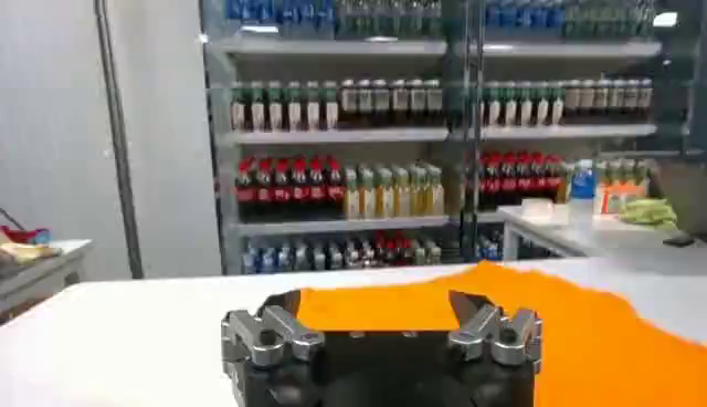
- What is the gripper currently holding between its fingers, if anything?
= Nothing; it is empty.
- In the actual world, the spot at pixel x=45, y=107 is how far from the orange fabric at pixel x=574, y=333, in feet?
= 7.9
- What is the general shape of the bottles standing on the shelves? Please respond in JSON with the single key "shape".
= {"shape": "cylindrical"}
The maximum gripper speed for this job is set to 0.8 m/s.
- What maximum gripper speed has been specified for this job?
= The specified maximum gripper speed is 0.8 m/s.
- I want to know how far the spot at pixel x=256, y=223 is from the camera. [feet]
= 4.7
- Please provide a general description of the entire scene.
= A white table with a bright orange cloth spread over part of it occupies the foreground, with a dark two-fingered gripper at the lower edge of the view. Behind the table, shelves hold rows of bottled drinks in several colours. Further white tables bearing various items stand on the left and right sides.
